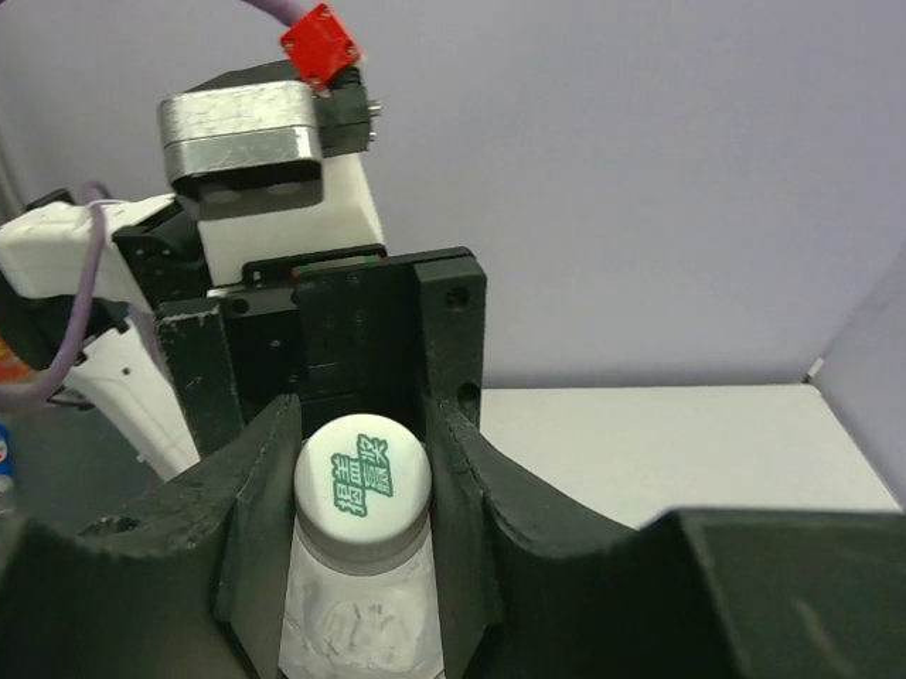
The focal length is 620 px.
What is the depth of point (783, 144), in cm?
63.6
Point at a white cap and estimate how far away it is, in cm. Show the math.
Pixel: (364, 463)
Edge pixels: (363, 415), (363, 573)
Size in the image = 573 - 415 = 158 px
Real size ≈ 3.1 cm
Distance = focal length × real size / size in the image = 620 × 3.1 / 158 = 12.2 cm
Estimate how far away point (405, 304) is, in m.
0.204
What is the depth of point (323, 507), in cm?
11.8
